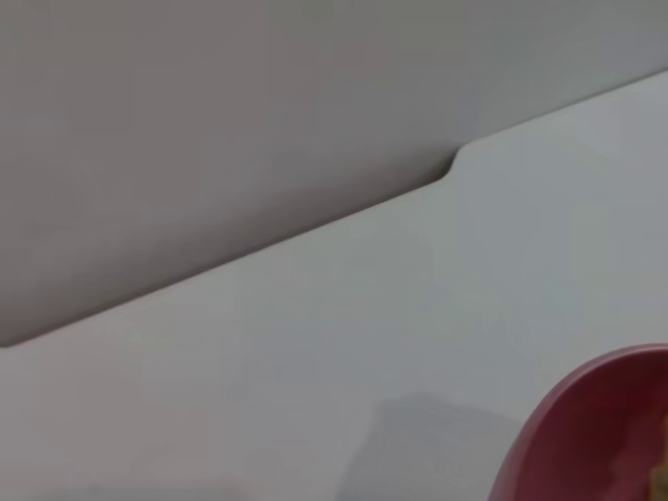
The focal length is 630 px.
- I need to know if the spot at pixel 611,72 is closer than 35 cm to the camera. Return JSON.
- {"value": false}
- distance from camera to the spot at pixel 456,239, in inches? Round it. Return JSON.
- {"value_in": 17}
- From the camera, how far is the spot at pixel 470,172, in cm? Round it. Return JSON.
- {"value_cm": 49}
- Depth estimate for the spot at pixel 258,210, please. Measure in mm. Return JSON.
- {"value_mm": 408}
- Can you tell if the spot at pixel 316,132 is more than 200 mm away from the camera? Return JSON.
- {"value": true}
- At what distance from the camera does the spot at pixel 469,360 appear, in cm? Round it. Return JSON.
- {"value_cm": 36}
